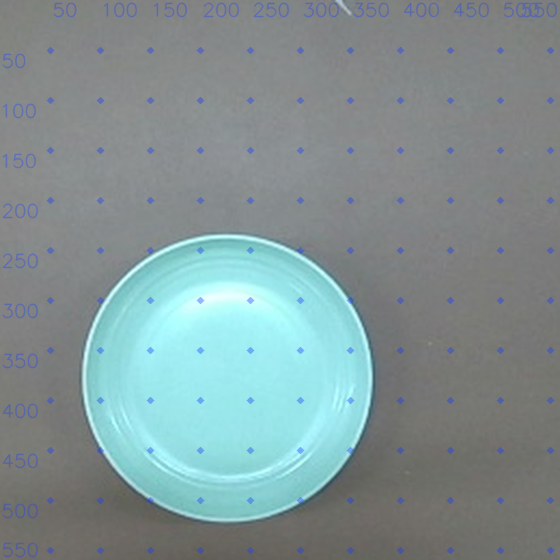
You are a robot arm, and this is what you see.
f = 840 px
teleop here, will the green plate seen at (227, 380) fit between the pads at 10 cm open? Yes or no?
no
